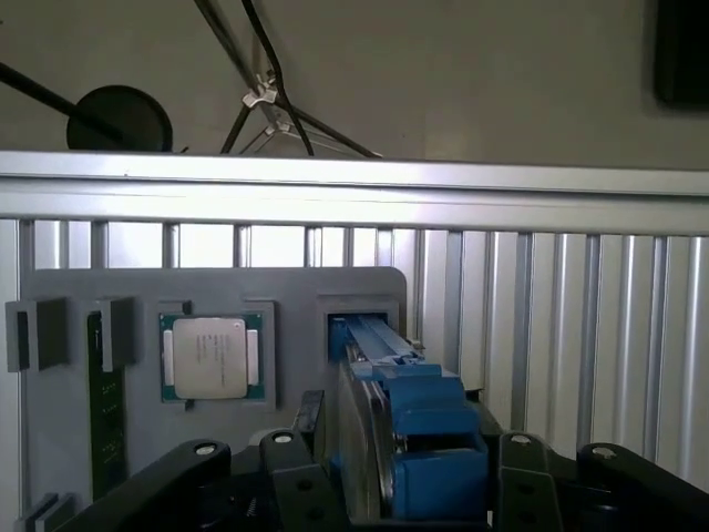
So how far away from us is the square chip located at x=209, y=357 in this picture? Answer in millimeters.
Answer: 222 millimeters.
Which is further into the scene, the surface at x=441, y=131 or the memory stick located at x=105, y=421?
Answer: The surface at x=441, y=131.
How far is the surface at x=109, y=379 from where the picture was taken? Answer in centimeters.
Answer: 22.1 centimeters.
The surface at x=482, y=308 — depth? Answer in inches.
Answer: 9.8 inches.
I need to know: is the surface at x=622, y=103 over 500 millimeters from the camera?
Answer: Yes.
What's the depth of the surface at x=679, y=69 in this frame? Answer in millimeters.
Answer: 1014 millimeters.
